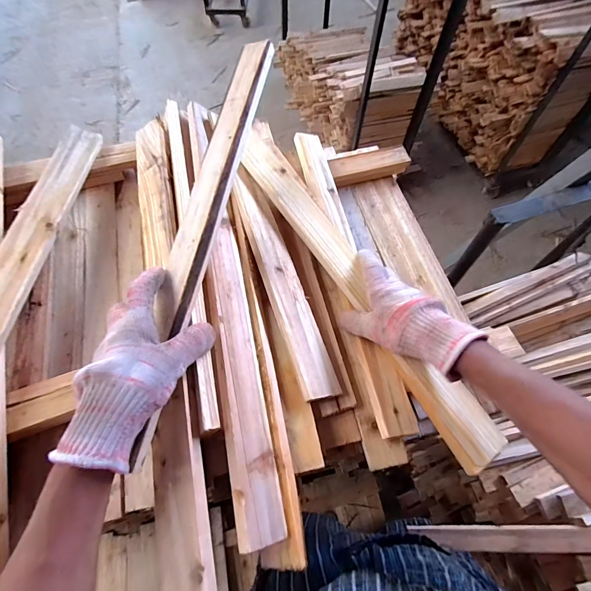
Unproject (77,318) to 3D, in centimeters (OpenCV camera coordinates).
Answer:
(-26.5, 2.8, 42.2)

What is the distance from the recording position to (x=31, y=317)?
0.423m

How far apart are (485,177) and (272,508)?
8.498 ft

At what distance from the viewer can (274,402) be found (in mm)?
352

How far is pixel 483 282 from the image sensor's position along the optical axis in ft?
7.343

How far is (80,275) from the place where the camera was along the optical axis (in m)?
0.455

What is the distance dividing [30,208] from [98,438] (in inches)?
12.91

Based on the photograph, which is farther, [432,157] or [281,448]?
[432,157]

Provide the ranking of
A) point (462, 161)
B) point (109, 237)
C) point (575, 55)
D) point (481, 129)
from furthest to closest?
point (462, 161)
point (481, 129)
point (575, 55)
point (109, 237)

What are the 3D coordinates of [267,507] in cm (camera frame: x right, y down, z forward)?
(-2.4, 18.1, 29.7)

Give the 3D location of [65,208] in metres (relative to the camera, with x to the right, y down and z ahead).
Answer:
(-0.295, -0.112, 0.445)

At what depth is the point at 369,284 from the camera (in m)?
0.395

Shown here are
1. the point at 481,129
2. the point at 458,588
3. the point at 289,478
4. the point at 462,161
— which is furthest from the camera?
the point at 462,161

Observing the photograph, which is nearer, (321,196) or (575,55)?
(321,196)

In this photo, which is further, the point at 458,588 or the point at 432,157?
the point at 432,157

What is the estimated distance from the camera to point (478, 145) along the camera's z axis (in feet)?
7.469

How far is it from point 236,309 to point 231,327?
2.6 cm

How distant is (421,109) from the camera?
6.232 feet

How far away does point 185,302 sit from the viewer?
0.342 metres

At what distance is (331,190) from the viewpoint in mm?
533

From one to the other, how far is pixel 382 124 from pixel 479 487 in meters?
1.872

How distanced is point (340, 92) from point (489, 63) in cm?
96.3
